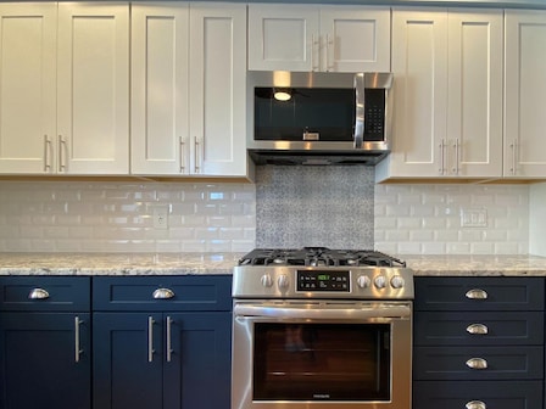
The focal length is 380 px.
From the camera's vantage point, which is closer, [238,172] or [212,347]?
[212,347]

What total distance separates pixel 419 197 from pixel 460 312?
0.92m

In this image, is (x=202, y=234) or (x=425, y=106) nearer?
(x=425, y=106)

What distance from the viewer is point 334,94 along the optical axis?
6.66 ft

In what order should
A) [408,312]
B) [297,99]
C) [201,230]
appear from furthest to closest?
[201,230] > [297,99] > [408,312]

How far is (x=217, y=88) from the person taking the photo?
214 centimetres

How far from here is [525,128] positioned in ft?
6.73

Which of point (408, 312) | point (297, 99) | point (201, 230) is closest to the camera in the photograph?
point (408, 312)

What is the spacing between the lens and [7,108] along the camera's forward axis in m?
2.21

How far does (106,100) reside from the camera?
7.11 ft

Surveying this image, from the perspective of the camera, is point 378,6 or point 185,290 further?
point 378,6

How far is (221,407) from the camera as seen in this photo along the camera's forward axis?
1714 mm

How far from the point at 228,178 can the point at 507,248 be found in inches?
73.7

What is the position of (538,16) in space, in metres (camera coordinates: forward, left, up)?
(2.07, -1.50, 1.06)

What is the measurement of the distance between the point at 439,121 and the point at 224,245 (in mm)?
1490

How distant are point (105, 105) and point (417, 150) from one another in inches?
68.5

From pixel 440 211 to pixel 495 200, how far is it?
381 millimetres

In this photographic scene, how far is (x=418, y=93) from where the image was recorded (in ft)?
6.83

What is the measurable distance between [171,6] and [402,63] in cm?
131

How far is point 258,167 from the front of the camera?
2.46 metres

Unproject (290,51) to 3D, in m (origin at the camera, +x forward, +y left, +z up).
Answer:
(2.11, -0.10, 0.83)

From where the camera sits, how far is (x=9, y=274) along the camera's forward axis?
1.81 m

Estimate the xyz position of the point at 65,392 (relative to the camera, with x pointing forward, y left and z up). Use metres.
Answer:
(1.77, 0.95, -0.87)
